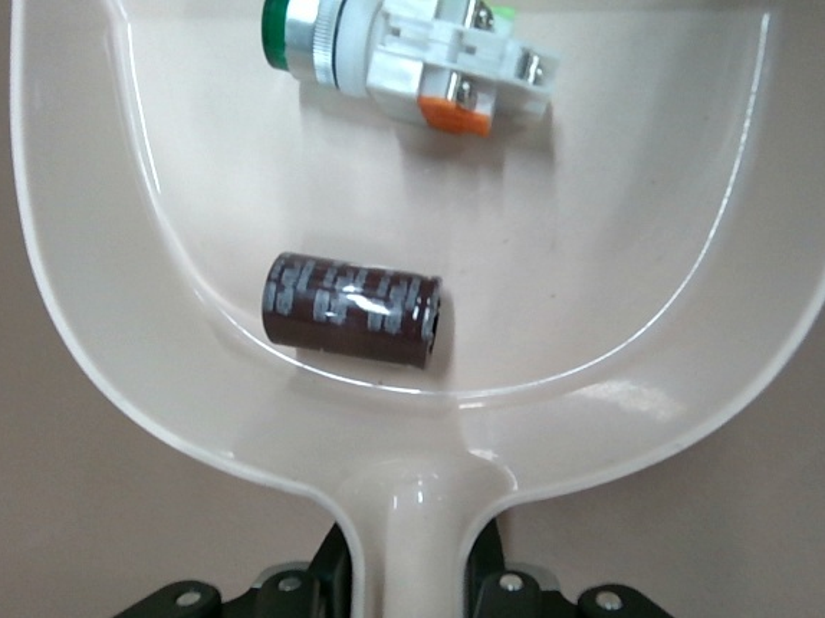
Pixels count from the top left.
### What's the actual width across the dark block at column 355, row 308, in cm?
3.0 centimeters.

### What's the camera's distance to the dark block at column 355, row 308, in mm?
185 millimeters.

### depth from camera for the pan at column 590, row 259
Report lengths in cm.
19.7 centimeters.

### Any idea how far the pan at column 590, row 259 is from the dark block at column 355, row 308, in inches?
3.3 inches.

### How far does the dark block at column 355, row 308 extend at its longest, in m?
0.058 meters.

